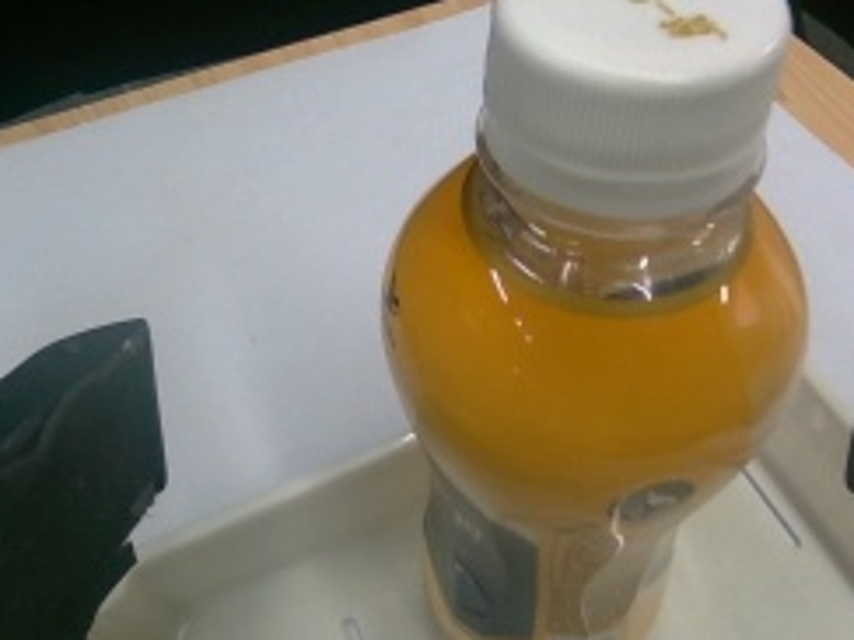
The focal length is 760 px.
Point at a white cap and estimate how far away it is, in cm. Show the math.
Location: (638, 19)
Edge pixels: (487, 53), (771, 94)
Span in the image = √((771 - 487)² + (94 - 53)²) = 287 px
Actual span ≈ 2.8 cm
Distance = focal length × actual span / span in the image = 760 × 2.8 / 287 = 7.4 cm
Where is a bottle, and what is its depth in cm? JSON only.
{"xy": [596, 302], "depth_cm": 9.0}
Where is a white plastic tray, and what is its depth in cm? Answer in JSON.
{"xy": [264, 631], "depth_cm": 19.8}
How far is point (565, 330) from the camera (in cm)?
9.1
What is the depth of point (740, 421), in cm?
9.5
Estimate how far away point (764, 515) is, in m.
0.212
